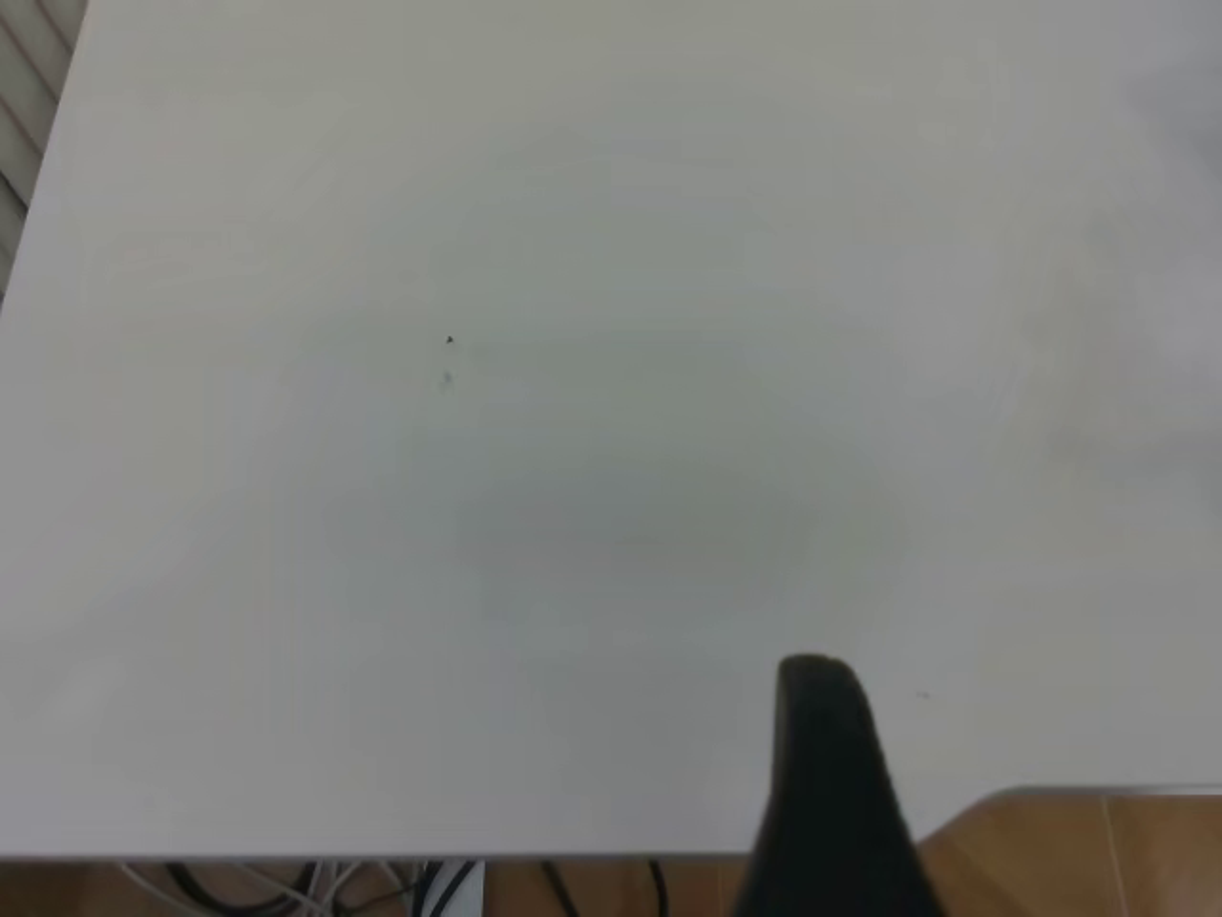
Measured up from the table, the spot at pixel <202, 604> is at 0 mm.
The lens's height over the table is 475 mm.
